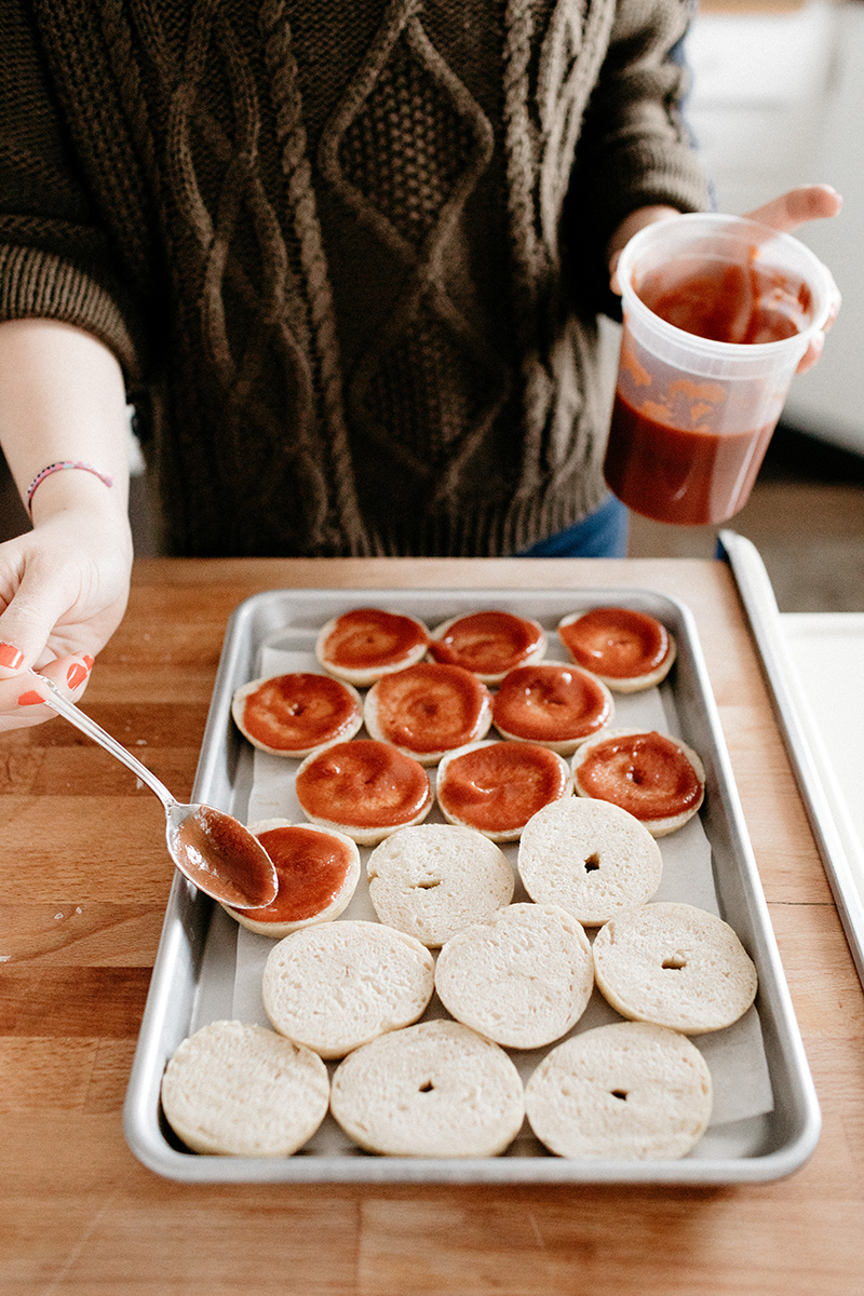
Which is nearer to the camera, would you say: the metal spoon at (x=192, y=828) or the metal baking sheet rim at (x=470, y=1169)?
The metal baking sheet rim
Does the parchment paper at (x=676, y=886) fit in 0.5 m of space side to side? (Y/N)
Y
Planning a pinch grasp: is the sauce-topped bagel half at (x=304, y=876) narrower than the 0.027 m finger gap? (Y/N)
N
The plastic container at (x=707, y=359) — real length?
~0.153 m
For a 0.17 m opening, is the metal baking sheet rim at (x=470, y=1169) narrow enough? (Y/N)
N
